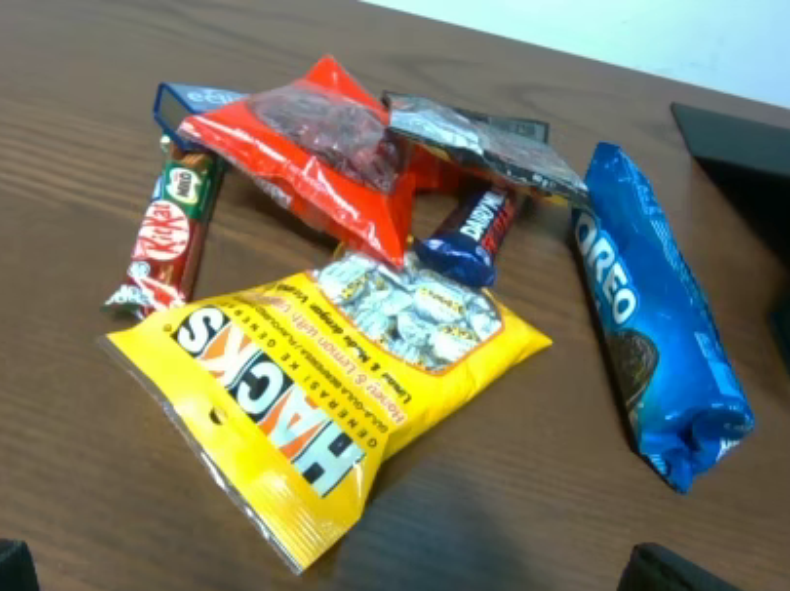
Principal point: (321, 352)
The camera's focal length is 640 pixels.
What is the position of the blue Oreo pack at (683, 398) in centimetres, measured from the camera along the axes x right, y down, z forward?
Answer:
(14.2, 1.8, 24.9)
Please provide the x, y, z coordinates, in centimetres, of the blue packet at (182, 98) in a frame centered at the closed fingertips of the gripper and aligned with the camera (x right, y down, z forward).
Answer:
(-7.0, -16.1, 22.2)
